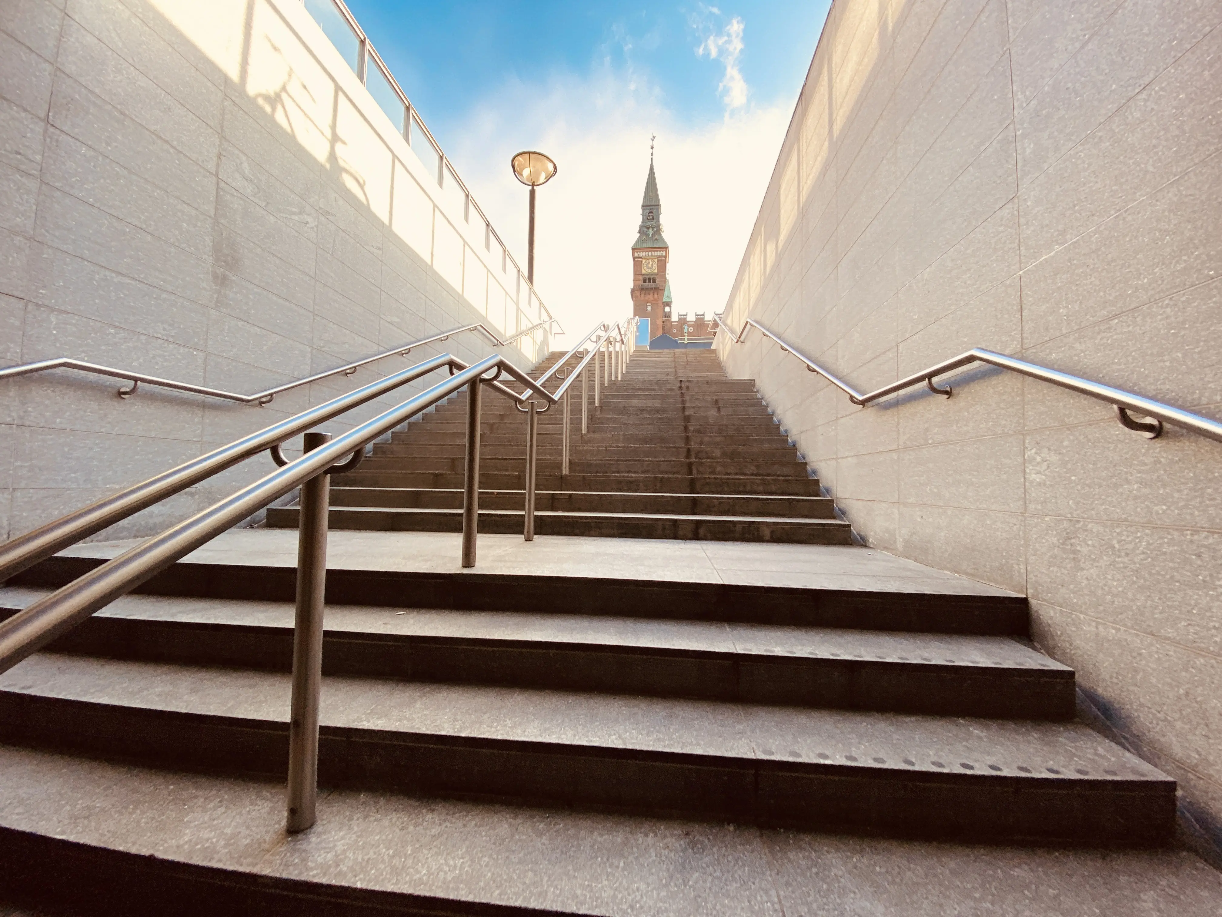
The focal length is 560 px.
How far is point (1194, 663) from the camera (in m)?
1.470
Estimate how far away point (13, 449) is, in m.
2.342
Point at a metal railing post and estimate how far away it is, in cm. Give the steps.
Location: (308, 642)
Opposite edges: (301, 829), (315, 433)
Size in pixels = sqrt((315 - 301)^2 + (829 - 433)^2) = 396 px
Physical size ≈ 98.2 cm
Distance = focal length * physical size / size in pixels = 560 * 98.2 / 396 = 138.9 cm
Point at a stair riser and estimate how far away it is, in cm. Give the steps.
Location: (582, 593)
Opposite edges: (17, 579), (1022, 615)
Size in pixels = sqrt((1022 - 17)^2 + (615 - 579)^2) = 1006 px
Physical size ≈ 353.0 cm
Distance = focal length * physical size / size in pixels = 560 * 353.0 / 1006 = 196.5 cm
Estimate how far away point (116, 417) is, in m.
2.669
